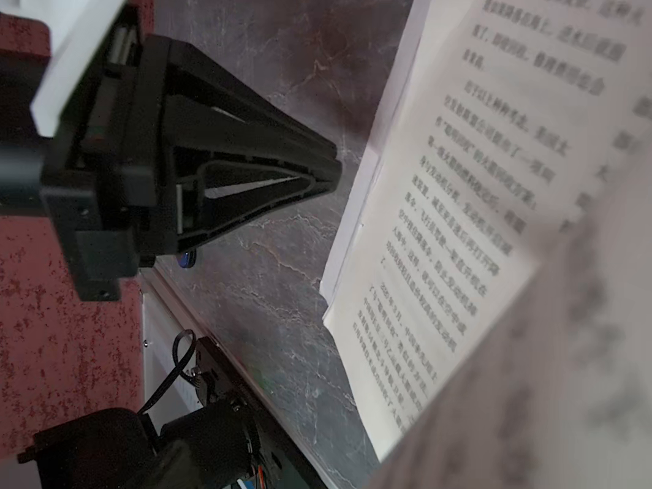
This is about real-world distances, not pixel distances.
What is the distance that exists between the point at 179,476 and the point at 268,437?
26.9 cm

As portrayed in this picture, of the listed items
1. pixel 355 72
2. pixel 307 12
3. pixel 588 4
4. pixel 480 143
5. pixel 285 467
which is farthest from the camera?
pixel 285 467

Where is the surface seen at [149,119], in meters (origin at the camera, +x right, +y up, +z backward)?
(-0.061, 0.041, -0.150)

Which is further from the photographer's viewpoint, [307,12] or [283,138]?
[307,12]

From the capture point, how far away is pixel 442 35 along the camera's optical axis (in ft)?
0.573

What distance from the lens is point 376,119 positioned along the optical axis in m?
0.216

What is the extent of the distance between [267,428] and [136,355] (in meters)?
0.397

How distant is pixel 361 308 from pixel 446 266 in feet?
0.242

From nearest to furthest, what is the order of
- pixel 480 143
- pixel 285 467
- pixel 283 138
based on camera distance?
pixel 480 143, pixel 283 138, pixel 285 467

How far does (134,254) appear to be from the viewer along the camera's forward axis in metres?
0.154

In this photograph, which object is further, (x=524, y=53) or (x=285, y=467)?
(x=285, y=467)

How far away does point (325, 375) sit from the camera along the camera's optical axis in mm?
289

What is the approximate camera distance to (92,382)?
63.8 cm

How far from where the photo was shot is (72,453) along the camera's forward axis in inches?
11.84

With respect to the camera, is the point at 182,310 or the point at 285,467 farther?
the point at 182,310

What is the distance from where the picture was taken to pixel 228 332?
16.05 inches

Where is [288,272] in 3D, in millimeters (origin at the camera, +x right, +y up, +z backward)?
(-26, -19, -308)

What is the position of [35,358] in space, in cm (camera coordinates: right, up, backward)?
(-37.4, -13.8, -58.0)

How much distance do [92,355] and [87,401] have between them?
72 millimetres

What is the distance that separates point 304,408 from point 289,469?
0.160 ft

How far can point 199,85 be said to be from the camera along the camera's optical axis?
0.175m

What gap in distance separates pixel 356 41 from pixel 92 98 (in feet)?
0.432

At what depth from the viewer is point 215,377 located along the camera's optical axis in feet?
1.369
